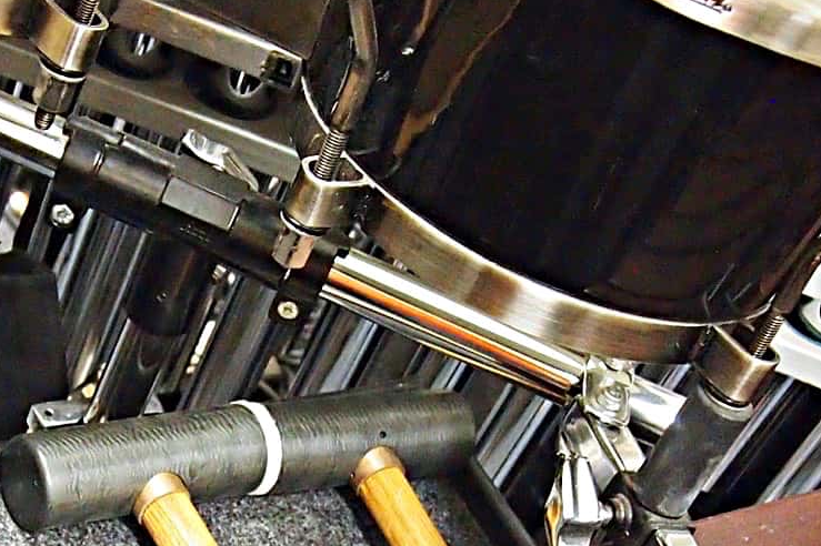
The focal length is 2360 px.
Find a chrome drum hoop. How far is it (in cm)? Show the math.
Position in the image: (521, 293)
Edge pixels: (361, 221), (689, 357)
Size in pixels = √((689 − 361)² + (357 − 221)²) = 355 px
Actual size ≈ 12.7 cm
Depth = focal length × actual size / size in pixels = 2360 × 12.7 / 355 = 84.4 cm
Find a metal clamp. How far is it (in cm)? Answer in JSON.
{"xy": [593, 464], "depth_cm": 95.6}
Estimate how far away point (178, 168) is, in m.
0.966
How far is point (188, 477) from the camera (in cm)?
103.9
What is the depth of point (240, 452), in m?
1.048
